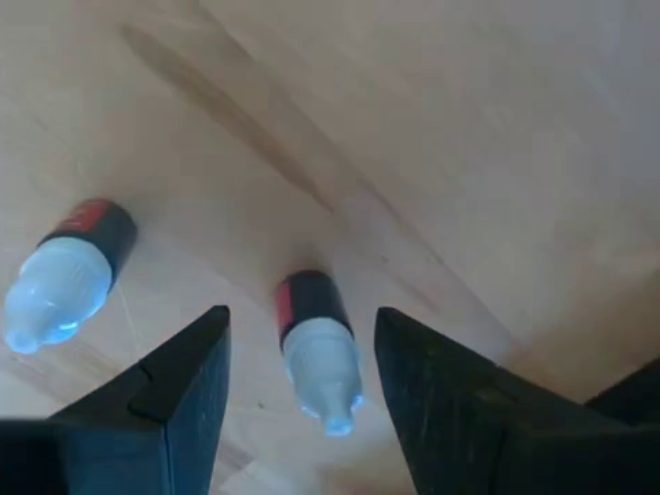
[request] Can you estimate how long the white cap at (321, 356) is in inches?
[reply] About 0.9 inches.
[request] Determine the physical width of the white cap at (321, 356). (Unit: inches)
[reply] About 0.5 inches.
